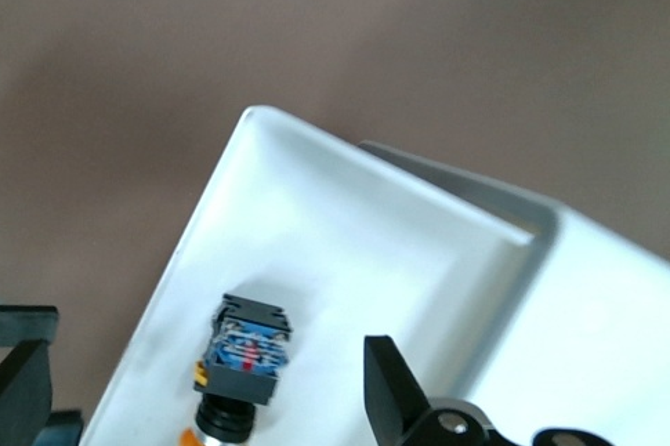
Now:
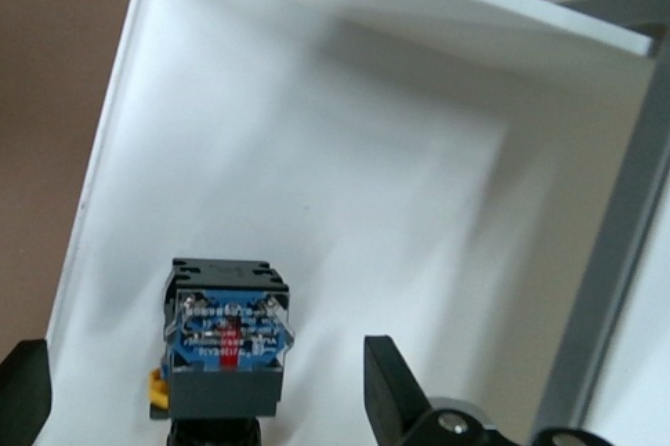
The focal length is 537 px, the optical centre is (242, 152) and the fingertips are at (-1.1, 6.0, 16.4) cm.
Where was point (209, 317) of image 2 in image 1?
[241, 338]
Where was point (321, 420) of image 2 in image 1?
[296, 417]
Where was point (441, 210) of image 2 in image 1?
[402, 297]
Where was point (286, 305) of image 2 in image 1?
[288, 340]
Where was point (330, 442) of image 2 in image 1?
[300, 432]
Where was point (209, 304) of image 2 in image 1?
[242, 330]
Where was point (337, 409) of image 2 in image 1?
[307, 412]
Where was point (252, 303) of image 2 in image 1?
[268, 334]
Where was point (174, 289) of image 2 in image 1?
[223, 316]
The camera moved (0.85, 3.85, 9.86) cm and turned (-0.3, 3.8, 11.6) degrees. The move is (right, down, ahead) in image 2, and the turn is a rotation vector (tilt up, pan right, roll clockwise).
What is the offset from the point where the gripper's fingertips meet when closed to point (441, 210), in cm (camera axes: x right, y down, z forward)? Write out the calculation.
In image 1: (402, 297)
Lens distortion: small
Without the rotation = (402, 297) rotated by (0.3, -3.8, -11.6) degrees = (389, 260)
Shift in x = 389 - 441 = -52 px
Pixels from centre = 389 - 242 = 147 px
Depth = (focal length * move right - pixels from centre * move ahead) / shift = (537 * 0.85 - 147 * 9.86) / (-52) = (456.45 - 1449.42) / (-52) = -992.97 / (-52) = 19.1 cm
Right of the camera = (x - centre x) * depth / focal length = (441 - 242) * 19.1 / 537 = 7.1 cm
Down from the camera = (y - centre y) * depth / focal length = (210 - 152) * 19.1 / 537 = 2.1 cm
From the fingertips = (right, down, depth) - fingertips = (7.1, 2.1, 19.1) - (-1.1, 6.0, 16.4) = (8.2, -3.9, 2.7) cm
If I closed now, would that point be between the fingertips? no
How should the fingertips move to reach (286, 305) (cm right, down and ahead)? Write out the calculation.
In image 1: (288, 340)
Lens distortion: small
Without the rotation = (288, 340) rotated by (0.3, -3.8, -11.6) degrees = (289, 326)
Shift in y = 326 - 305 = 21 px
Pixels from centre = 326 - 152 = 174 px
Depth = (focal length * move down - pixels from centre * move ahead) / shift = (537 * 3.85 - 174 * 9.86) / 21 = (2067.45 - 1715.64) / 21 = 351.81 / 21 = 16.8 cm
Right of the camera = (x - centre x) * depth / focal length = (286 - 242) * 16.8 / 537 = 1.4 cm
Down from the camera = (y - centre y) * depth / focal length = (305 - 152) * 16.8 / 537 = 4.8 cm
From the fingertips = (right, down, depth) - fingertips = (1.4, 4.8, 16.8) - (-1.1, 6.0, 16.4) = (2.5, -1.2, 0.4) cm
If I closed now, would that point be between the fingertips? maybe
